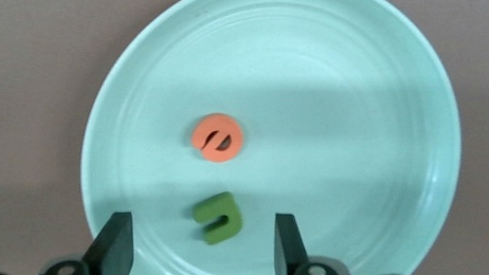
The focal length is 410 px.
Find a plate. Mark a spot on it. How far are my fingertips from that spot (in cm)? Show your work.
Where the fingertips would meet: pixel (205, 235), depth ≈ 16.4 cm
Plate: pixel (337, 90), depth ≈ 22.7 cm
Ahead = object depth - fingertip depth = 22.7 - 16.4 = 6.3 cm
Right of the fingertips ≈ 6.9 cm
Down from the fingertips ≈ -5.7 cm
Distance = sqrt(ahead^2 + right^2 + down^2) = sqrt(6.3^2 + 6.9^2 + (-5.7)^2) = 10.9 cm
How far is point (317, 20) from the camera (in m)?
0.215
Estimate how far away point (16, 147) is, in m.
0.213
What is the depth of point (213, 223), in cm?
22.8
